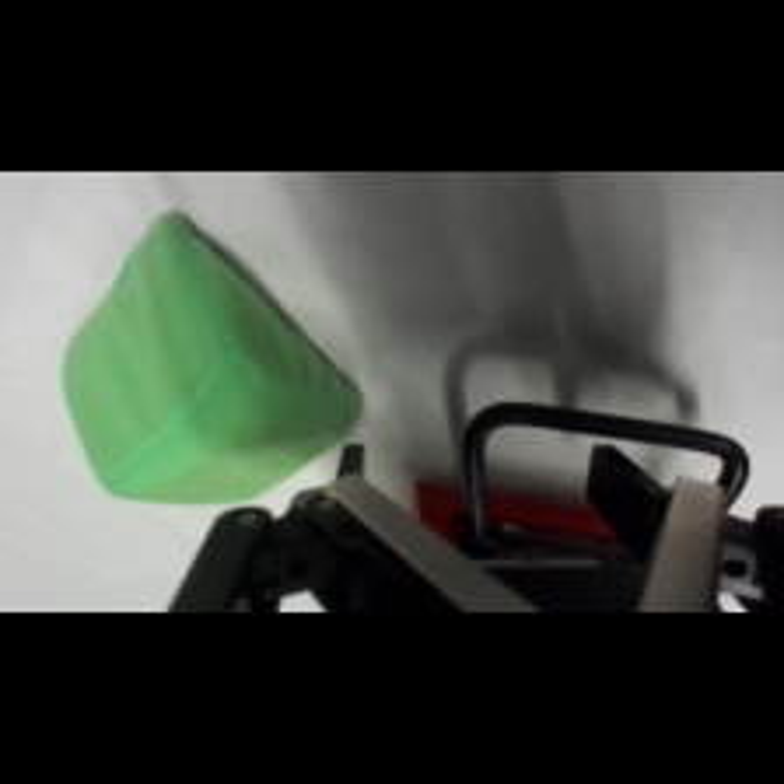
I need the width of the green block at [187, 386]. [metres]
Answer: 0.087 m.
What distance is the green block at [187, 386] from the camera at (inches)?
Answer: 5.0 in.
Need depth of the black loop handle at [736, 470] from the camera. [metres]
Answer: 0.142 m.
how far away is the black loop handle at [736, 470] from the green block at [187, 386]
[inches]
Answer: 7.1 in.
